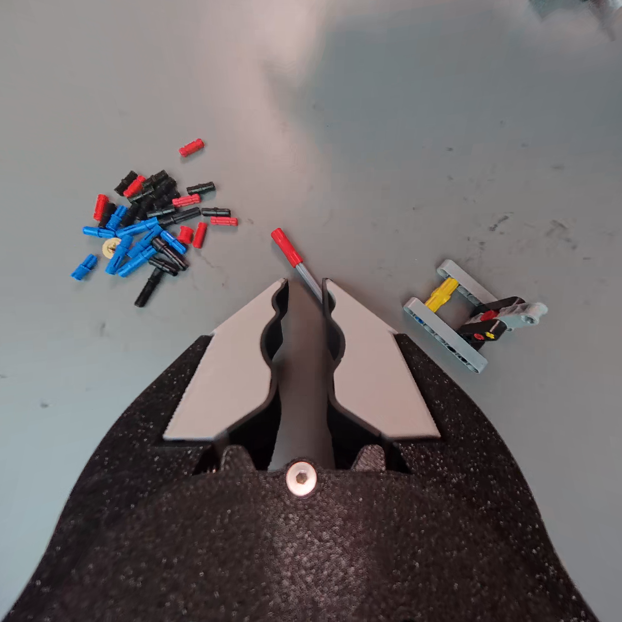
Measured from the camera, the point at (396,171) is 17 cm away.
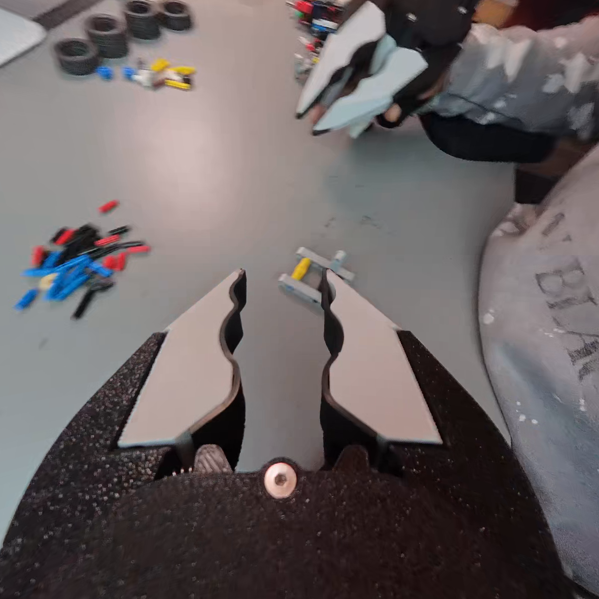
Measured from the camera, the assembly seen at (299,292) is 23 cm away.
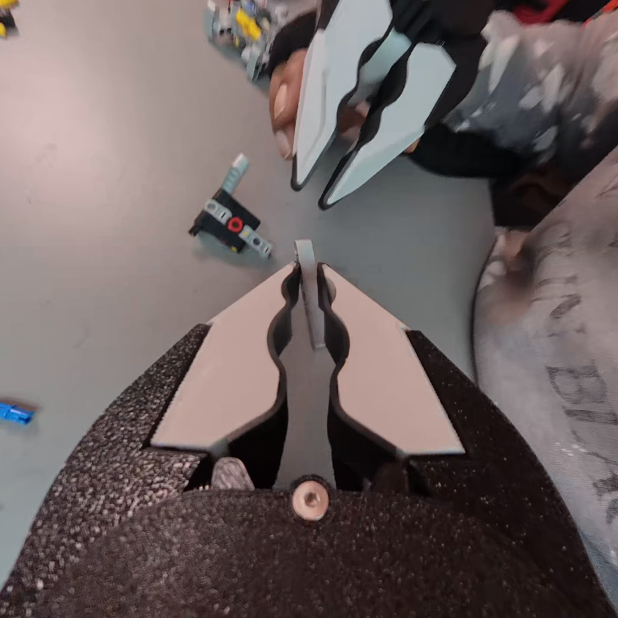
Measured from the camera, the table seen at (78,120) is 19 cm away.
